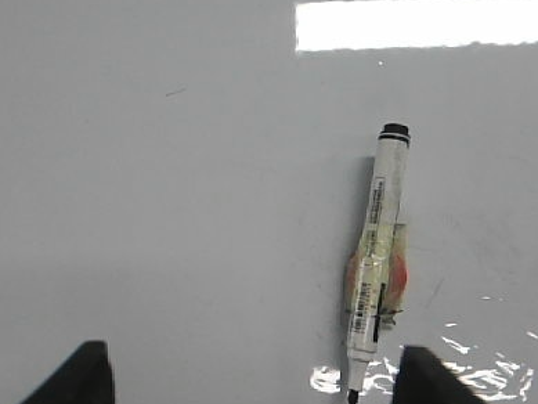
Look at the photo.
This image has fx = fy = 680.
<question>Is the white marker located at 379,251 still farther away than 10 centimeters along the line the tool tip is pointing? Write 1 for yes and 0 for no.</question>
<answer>1</answer>
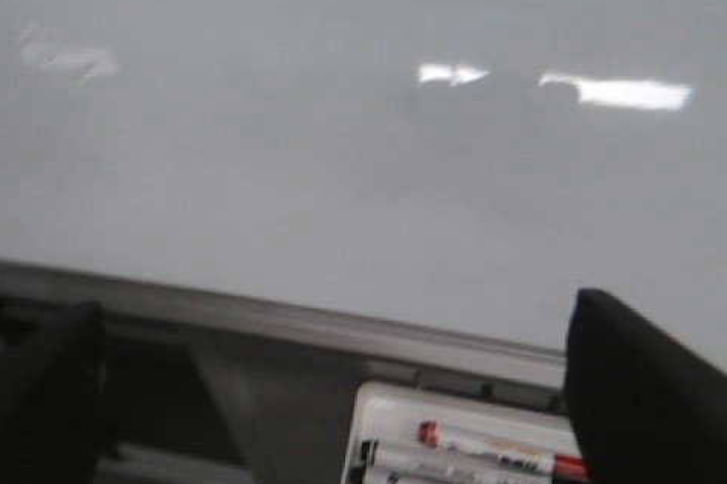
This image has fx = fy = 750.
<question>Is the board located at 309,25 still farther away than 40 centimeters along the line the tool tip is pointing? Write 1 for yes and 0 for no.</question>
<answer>0</answer>
